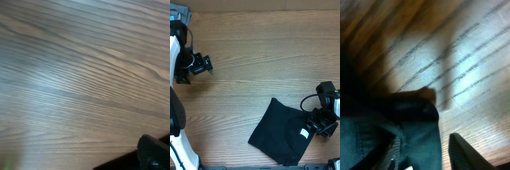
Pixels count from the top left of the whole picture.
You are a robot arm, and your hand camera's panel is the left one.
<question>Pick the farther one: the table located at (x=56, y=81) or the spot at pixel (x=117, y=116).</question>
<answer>The spot at pixel (x=117, y=116)</answer>
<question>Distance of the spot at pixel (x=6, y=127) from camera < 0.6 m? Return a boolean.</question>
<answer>True</answer>
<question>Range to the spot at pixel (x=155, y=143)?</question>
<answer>0.083 m</answer>
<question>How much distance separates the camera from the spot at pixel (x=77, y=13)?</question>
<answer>0.152 m</answer>
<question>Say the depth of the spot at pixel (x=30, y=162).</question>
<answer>0.296 m</answer>
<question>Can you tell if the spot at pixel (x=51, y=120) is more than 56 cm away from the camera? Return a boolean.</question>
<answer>False</answer>
